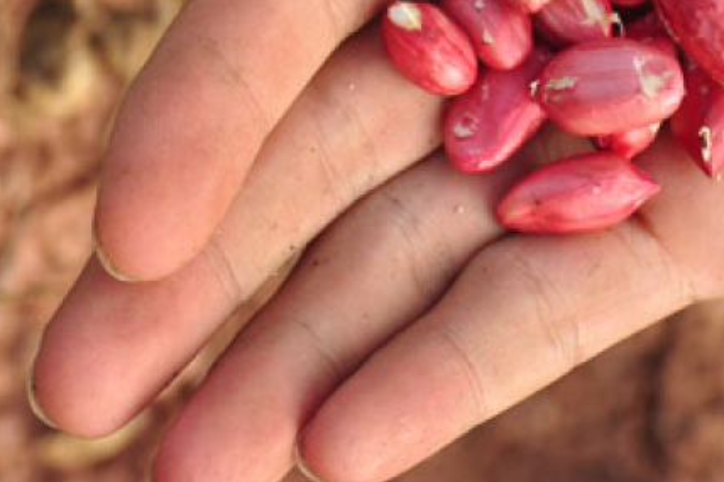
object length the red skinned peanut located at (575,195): 18 mm
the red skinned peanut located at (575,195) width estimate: 8 mm
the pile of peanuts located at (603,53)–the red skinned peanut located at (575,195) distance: 16 mm
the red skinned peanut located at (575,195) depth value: 235 mm
